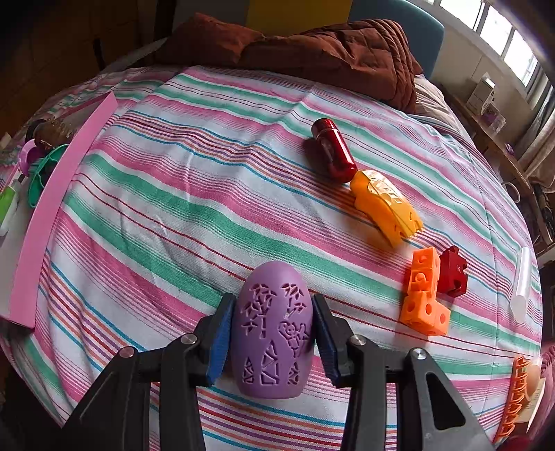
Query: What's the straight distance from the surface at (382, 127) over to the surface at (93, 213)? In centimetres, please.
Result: 33.7 centimetres
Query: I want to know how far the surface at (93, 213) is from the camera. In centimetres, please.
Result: 13.1 centimetres
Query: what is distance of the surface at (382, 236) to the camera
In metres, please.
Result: 0.159 metres
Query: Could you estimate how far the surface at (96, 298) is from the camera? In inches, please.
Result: 4.1 inches
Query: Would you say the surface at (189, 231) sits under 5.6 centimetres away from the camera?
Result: No
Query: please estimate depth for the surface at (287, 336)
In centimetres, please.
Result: 9.2 centimetres
